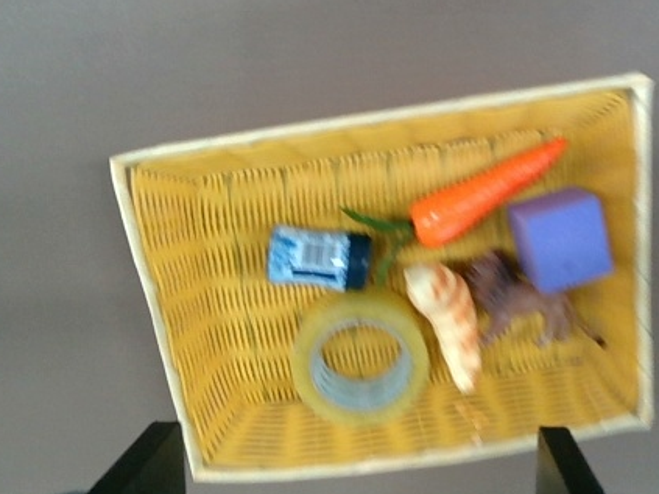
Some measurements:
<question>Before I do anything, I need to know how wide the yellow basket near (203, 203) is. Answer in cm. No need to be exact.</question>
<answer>38 cm</answer>
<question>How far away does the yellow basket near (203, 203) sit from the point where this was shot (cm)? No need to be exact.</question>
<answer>50 cm</answer>
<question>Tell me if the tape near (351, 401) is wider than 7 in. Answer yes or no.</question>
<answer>no</answer>
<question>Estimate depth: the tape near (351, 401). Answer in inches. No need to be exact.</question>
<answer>20 in</answer>
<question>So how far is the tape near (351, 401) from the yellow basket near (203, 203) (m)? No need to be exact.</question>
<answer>0.21 m</answer>
